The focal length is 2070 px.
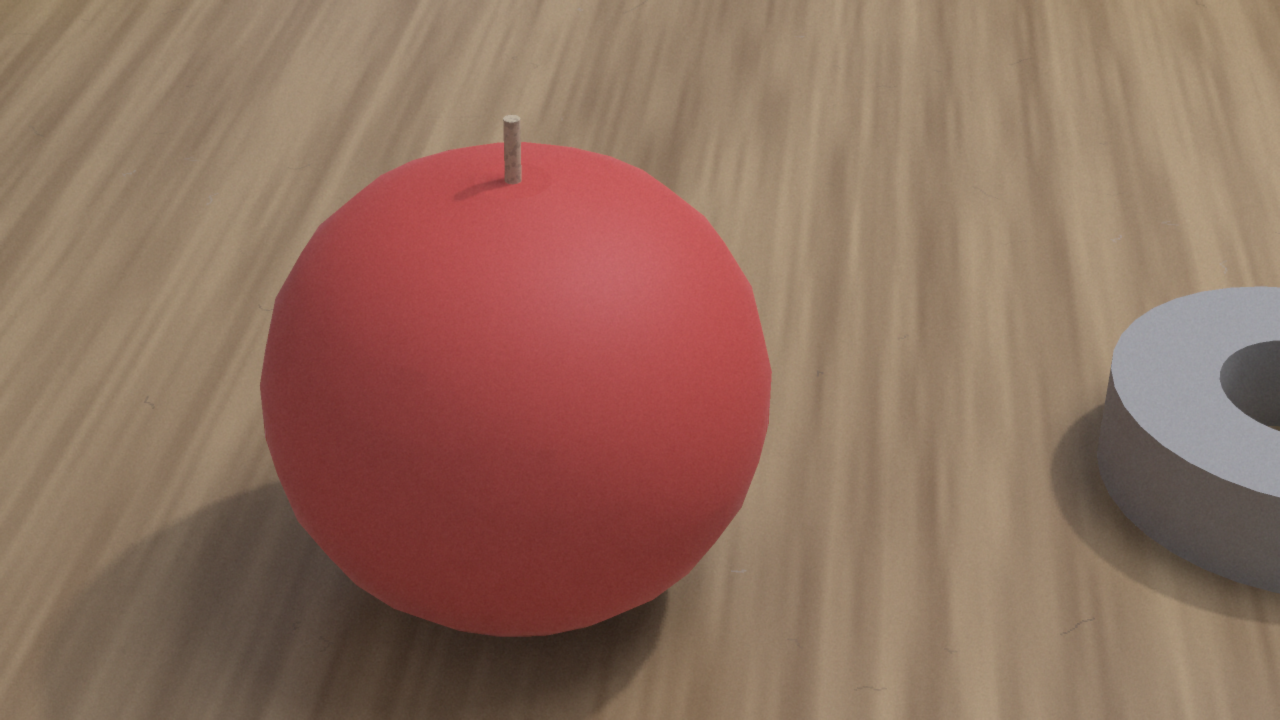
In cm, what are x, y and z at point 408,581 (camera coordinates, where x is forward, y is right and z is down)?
(30.4, -3.4, 3.3)

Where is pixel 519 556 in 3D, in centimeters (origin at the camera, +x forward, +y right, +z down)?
(29.6, -1.7, 2.8)

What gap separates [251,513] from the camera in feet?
1.179

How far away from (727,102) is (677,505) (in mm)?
213

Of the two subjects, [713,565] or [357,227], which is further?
[713,565]

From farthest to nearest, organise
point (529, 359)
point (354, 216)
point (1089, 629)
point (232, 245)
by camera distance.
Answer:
1. point (232, 245)
2. point (1089, 629)
3. point (354, 216)
4. point (529, 359)

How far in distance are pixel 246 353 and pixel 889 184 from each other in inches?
5.94

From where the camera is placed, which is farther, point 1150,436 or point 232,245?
point 232,245

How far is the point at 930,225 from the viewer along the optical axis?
0.448m

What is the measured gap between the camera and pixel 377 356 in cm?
29.2

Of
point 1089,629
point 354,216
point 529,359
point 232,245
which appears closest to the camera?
point 529,359

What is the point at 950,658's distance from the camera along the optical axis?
1.083 ft

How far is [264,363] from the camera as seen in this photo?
316mm

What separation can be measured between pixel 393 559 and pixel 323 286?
0.041m

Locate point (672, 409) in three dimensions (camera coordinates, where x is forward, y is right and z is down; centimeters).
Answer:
(29.6, 0.5, 0.7)

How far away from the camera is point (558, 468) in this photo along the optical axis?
29.0cm

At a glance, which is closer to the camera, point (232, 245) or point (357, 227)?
point (357, 227)

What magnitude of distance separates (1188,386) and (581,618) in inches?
4.78

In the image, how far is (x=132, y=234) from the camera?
1.444 feet

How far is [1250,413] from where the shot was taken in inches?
15.10

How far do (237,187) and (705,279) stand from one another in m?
0.183

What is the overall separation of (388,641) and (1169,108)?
25.9cm

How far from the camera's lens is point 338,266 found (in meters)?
0.303
